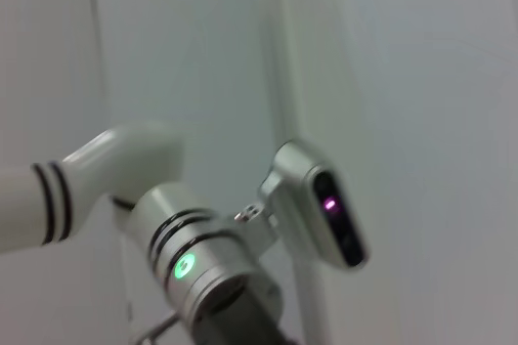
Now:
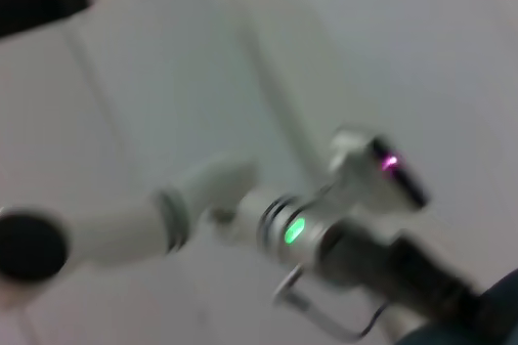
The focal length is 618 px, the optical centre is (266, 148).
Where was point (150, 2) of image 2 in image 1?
out of view
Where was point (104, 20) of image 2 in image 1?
out of view
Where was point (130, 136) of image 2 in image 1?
[119, 91]
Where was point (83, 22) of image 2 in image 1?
out of view
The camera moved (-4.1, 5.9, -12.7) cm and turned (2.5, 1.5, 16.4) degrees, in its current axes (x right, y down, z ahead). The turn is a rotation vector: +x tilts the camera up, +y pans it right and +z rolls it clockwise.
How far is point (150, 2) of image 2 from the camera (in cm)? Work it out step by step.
Match in image 1: out of view, so can't triangulate
Estimated depth ≈ 143.5 cm
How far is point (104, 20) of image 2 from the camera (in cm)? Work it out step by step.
Match in image 1: out of view, so can't triangulate
Estimated depth ≈ 144.6 cm
